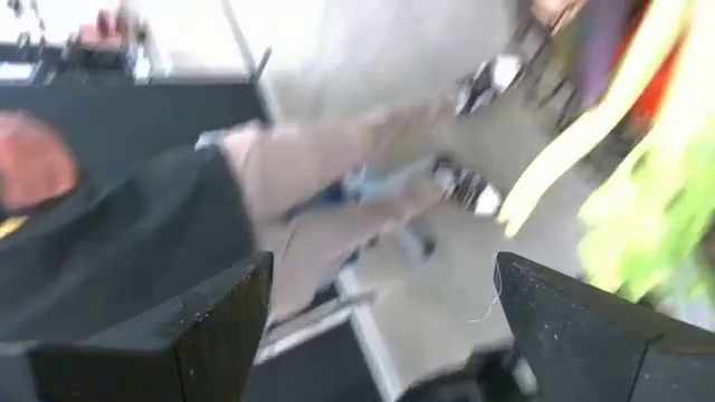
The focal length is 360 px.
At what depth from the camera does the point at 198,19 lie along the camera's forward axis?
9.767ft

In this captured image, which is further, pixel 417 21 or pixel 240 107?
pixel 240 107

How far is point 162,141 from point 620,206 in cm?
221.3

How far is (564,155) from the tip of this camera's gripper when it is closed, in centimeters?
18.1

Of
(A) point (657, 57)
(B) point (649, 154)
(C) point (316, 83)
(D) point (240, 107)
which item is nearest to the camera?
(B) point (649, 154)

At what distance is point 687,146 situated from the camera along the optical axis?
17.5 centimetres

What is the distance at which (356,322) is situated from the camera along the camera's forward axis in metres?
2.057

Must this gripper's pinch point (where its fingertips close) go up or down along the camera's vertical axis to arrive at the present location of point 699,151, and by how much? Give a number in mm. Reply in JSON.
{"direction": "up", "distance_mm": 45}

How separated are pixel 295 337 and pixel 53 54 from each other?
4401 millimetres

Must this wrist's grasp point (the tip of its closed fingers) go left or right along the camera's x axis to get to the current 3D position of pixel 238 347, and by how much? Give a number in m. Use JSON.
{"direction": "left", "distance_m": 0.036}

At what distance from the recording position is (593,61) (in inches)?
8.23

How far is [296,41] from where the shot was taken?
2.011m

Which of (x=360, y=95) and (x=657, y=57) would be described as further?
(x=360, y=95)

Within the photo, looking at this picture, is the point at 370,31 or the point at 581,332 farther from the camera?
the point at 370,31

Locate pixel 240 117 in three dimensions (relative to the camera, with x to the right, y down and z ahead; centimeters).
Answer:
(-70.9, -54.2, 227.3)

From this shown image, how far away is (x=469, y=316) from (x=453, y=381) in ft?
3.733

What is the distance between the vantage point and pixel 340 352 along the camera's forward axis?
1.980m

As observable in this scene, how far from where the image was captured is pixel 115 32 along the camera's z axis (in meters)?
4.514

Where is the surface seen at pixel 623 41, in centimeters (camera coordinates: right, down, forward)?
(15.8, -9.5, 21.0)

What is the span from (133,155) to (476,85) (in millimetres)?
1738

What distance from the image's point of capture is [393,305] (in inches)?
71.58

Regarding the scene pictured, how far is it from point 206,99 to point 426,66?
4.761 ft

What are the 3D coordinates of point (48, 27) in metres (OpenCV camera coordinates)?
(-3.380, -1.962, 3.983)

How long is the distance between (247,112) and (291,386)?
1.624 metres

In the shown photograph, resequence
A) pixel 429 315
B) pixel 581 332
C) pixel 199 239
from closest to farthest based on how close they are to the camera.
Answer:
pixel 581 332
pixel 199 239
pixel 429 315

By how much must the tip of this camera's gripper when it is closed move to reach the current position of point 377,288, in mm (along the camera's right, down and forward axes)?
(112, 424, 1788)

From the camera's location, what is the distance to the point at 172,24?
11.276ft
